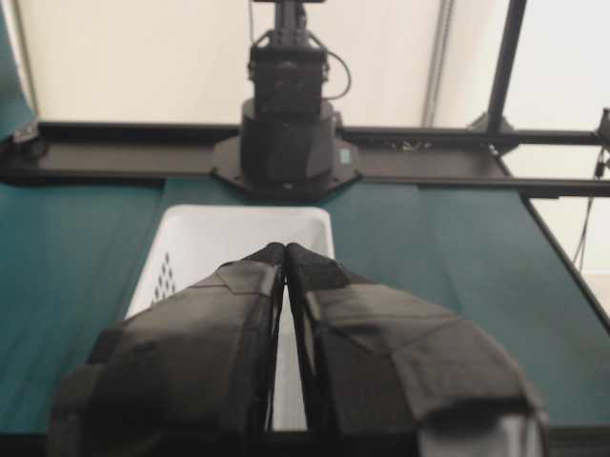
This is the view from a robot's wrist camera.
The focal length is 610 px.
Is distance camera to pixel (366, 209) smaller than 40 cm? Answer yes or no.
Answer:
No.
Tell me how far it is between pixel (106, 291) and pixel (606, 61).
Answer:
About 117.9 cm, straight-line.
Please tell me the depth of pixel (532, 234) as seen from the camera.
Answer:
Its depth is about 72.9 cm.
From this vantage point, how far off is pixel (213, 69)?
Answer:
It's roughly 137.7 cm from the lens.
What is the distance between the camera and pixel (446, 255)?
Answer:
Pixel (446, 255) sits about 68.2 cm away.
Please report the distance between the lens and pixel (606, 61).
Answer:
129.7 cm, roughly.
